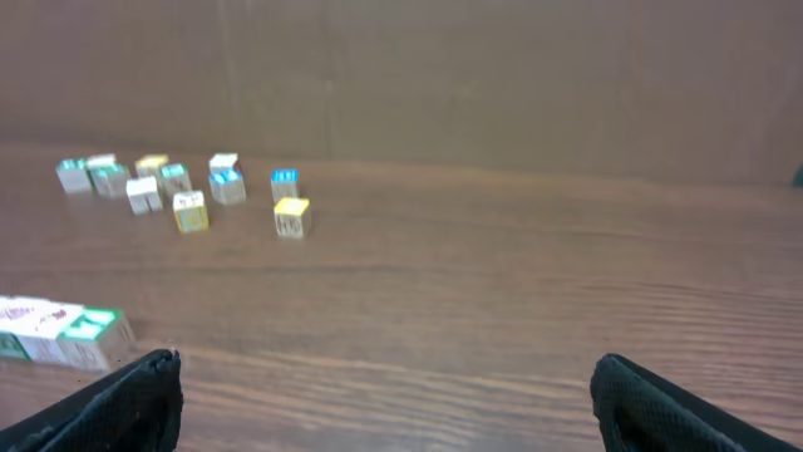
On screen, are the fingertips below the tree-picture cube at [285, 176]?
yes
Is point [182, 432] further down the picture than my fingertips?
yes
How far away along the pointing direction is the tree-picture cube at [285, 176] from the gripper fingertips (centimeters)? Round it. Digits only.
40
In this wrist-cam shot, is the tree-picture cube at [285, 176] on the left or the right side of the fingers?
left
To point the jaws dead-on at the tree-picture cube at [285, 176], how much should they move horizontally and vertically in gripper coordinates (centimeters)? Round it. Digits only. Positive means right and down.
[-14, 8]
